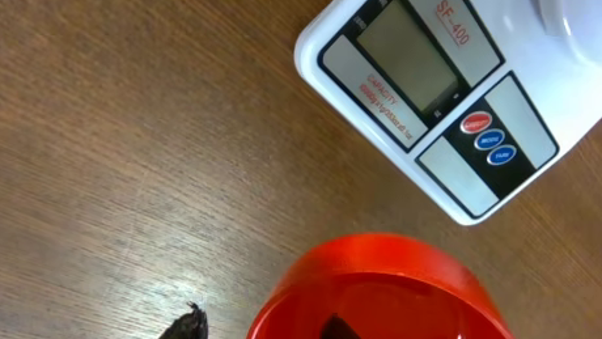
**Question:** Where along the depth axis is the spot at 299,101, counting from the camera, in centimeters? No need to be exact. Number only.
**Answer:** 18

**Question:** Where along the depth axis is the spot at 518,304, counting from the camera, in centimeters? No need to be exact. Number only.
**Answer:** 33

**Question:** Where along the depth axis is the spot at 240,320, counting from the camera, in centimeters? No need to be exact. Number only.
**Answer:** 23

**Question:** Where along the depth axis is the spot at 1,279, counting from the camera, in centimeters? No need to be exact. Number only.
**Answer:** 16

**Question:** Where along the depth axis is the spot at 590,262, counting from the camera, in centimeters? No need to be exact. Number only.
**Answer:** 35

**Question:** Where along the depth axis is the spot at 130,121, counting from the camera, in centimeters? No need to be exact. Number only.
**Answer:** 16

